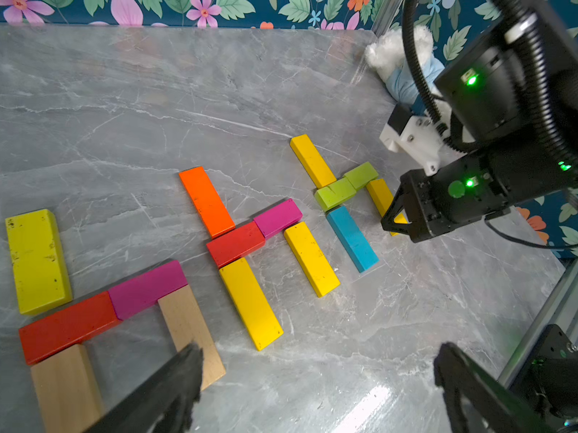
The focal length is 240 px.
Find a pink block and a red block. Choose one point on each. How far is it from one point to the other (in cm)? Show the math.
Pink block: at (138, 293), depth ≈ 23.1 cm
Red block: at (87, 318), depth ≈ 21.1 cm
Difference in the image plane ≈ 3.2 cm
Depth difference = 23.1 - 21.1 = 2.0 cm
Total distance = √(difference in the image plane² + depth difference²) = √(3.2² + 2.0²) = 3.8 cm
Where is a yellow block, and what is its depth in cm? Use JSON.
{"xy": [241, 283], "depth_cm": 26.5}
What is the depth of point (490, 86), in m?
0.164
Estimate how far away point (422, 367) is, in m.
0.305
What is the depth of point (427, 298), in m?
0.352
